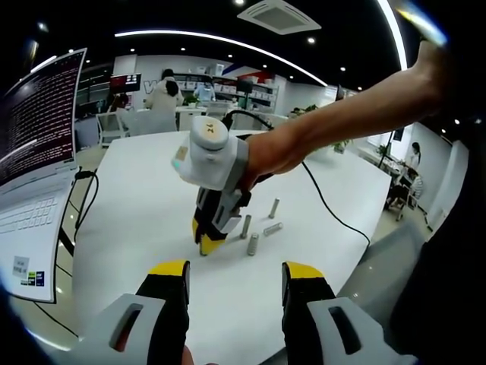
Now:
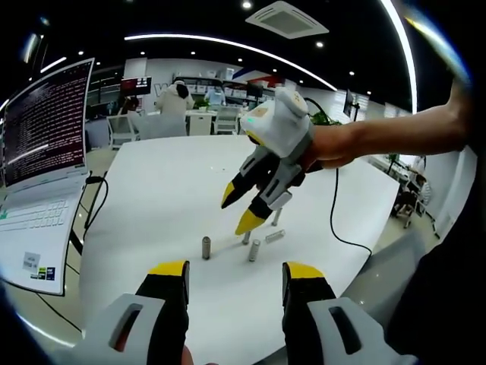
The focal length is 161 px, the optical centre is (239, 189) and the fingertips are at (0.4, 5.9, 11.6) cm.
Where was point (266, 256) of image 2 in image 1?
[265, 250]
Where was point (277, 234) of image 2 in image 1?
[275, 227]
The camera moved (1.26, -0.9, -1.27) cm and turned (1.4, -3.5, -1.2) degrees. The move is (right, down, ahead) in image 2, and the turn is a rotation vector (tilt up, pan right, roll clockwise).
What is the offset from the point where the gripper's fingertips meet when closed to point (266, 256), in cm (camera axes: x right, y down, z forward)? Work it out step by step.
Same point in image 1: (265, 250)
Lens distortion: small
With the camera's turn undone = (265, 250) rotated by (-1.4, 3.5, 1.2) degrees = (274, 256)
Parallax in x = 274 - 266 = 8 px, too small to triangulate
Depth ~ 31.4 cm
Right of the camera ~ 5.6 cm
Down from the camera ~ 14.1 cm
Offset = (right, down, depth) - fingertips = (5.6, 14.1, 31.4) - (0.4, 5.9, 11.6) = (5.2, 8.2, 19.8) cm
Between the fingers? no
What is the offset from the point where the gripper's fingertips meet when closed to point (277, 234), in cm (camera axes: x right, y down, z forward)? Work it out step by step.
Same point in image 1: (275, 227)
Lens distortion: small
With the camera's turn undone = (275, 227) rotated by (-1.4, 3.5, 1.2) degrees = (285, 233)
Parallax in x = 285 - 277 = 8 px, too small to triangulate
Depth ~ 36.4 cm
Right of the camera ~ 9.1 cm
Down from the camera ~ 10.7 cm
Offset = (right, down, depth) - fingertips = (9.1, 10.7, 36.4) - (0.4, 5.9, 11.6) = (8.7, 4.8, 24.8) cm
Between the fingers? no
